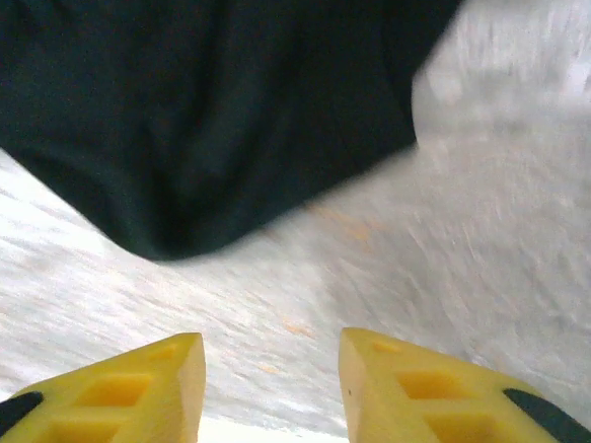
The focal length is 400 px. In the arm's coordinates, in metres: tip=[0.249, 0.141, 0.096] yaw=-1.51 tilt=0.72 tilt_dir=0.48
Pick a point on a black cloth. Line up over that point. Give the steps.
Black cloth: at (187, 95)
Spot straight below the gripper: (333, 319)
Offset right in the picture ≈ -0.062 m
Offset up in the picture ≈ 0.104 m
Picture right, in the arm's axes = (cos(yaw), sin(yaw)) = (cos(-1.51), sin(-1.51)) = (0.061, -0.998)
Picture up, in the arm's axes = (-sin(yaw), cos(yaw)) = (0.998, 0.061)
Move = offset right · picture right + offset up · picture up = -0.062 · (0.061, -0.998) + 0.104 · (0.998, 0.061) = (0.100, 0.068) m
New position = tip + move = (0.249, 0.141) + (0.100, 0.068) = (0.349, 0.209) m
Distance to move = √(0.100² + 0.068²) = 0.121 m
Lined up already (within 0.02 m)? 0.121 ≥ 0.02, so no
